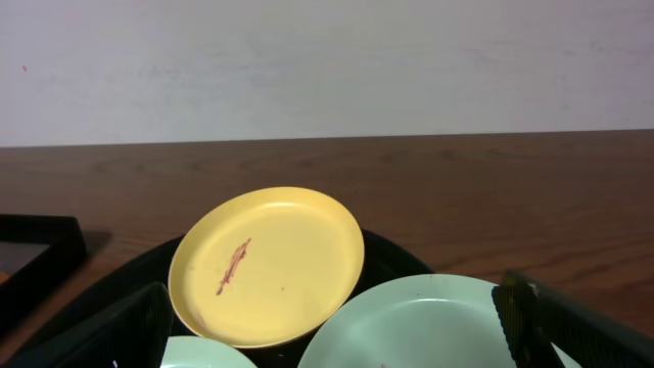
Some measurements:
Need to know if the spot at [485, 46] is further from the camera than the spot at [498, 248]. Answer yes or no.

yes

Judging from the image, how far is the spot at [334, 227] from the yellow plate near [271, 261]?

around 0.075 meters

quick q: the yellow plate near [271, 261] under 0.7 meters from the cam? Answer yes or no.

yes

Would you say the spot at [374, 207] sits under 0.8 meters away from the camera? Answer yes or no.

yes

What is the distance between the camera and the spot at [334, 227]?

around 0.358 meters

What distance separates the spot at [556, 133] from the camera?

around 0.570 meters

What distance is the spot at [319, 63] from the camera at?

around 0.556 meters

